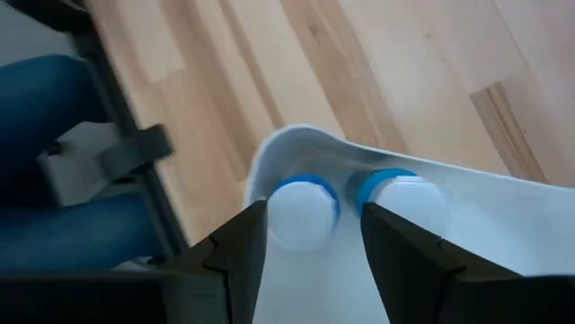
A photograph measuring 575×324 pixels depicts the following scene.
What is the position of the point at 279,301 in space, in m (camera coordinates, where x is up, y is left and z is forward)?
(-0.102, 0.006, 0.216)

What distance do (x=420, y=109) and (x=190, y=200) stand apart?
0.184m

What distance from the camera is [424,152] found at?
0.208 metres

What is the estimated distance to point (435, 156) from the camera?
0.207 metres

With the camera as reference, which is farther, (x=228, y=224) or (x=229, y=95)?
(x=229, y=95)

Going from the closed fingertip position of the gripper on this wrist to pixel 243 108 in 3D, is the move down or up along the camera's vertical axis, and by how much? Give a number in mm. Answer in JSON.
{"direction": "up", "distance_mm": 60}

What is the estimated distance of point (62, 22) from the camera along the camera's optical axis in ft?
0.723

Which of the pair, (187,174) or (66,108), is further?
(66,108)

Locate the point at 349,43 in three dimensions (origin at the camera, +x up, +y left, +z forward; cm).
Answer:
(8.8, -4.6, 21.6)

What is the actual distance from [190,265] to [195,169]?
17.5 centimetres

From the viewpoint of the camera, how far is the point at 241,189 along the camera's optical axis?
22.2cm

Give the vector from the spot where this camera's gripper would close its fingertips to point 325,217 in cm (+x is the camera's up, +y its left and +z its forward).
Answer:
(-0.2, -0.4, 0.2)

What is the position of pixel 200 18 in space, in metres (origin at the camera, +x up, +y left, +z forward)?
(0.114, 0.069, 0.230)

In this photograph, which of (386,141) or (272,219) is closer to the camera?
(272,219)

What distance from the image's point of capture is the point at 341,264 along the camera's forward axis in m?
0.212

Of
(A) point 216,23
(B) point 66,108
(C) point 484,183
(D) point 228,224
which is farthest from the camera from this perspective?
(B) point 66,108

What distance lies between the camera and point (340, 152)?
0.639 feet

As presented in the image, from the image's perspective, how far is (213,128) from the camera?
0.227 metres

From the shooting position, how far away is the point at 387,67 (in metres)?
0.212

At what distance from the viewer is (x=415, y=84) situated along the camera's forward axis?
21.0cm

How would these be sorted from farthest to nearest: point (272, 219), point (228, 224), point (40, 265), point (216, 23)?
point (40, 265)
point (216, 23)
point (272, 219)
point (228, 224)

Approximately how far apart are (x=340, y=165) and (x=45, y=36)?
1.504 m

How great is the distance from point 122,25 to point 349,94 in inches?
7.60

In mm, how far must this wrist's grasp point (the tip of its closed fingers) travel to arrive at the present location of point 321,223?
5

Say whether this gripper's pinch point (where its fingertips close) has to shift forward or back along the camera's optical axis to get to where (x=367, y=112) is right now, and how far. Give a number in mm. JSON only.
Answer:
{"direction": "forward", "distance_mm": 104}

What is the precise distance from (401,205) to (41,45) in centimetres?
157.3

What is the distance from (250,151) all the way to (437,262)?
0.175 m
